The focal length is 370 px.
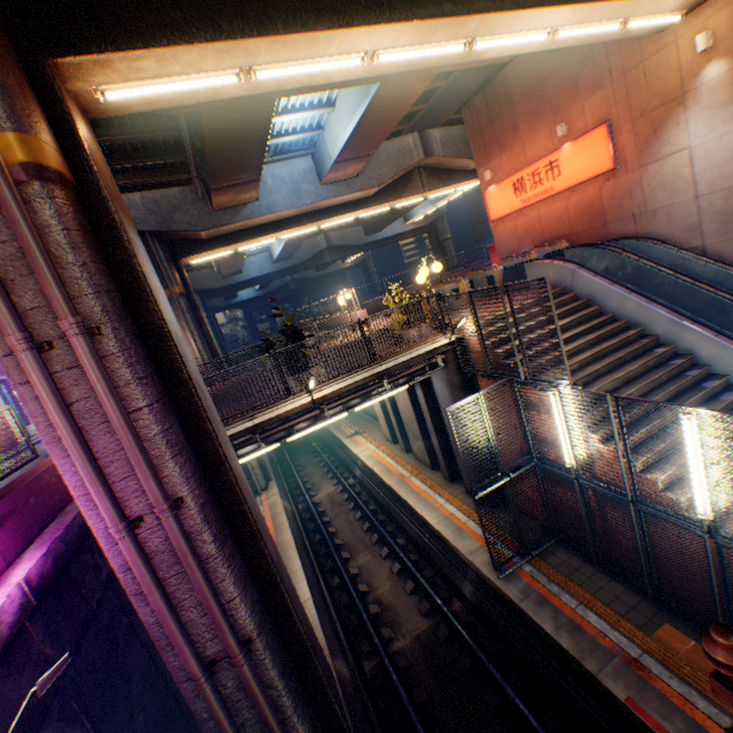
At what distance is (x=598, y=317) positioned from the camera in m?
10.8

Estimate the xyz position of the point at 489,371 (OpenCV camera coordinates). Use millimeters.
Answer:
(3357, 141, 9992)

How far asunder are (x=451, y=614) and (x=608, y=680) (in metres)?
4.05

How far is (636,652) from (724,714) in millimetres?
1315

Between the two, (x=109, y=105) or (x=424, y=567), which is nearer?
(x=109, y=105)

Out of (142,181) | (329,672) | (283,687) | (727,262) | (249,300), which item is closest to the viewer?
(283,687)

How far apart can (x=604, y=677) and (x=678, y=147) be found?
14.5m

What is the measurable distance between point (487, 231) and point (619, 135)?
144ft

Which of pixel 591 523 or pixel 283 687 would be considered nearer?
pixel 283 687

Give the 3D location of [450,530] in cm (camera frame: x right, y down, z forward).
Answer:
(275, 538, 1199)

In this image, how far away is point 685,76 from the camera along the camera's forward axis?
1075 centimetres

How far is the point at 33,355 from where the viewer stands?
421 cm

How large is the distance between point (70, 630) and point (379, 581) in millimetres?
9511

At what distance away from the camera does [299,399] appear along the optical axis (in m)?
9.61

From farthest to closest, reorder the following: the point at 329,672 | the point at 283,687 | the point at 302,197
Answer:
the point at 302,197 > the point at 329,672 > the point at 283,687

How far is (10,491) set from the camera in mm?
5625

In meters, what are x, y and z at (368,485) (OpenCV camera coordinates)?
(0.09, 6.07, 18.77)

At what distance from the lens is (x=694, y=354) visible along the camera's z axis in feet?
30.3

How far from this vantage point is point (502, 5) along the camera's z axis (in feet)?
23.9

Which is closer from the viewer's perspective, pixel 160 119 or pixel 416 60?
pixel 416 60

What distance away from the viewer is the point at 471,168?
75.2ft

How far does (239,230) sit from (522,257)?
13.8m

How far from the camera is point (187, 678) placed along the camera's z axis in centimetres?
543
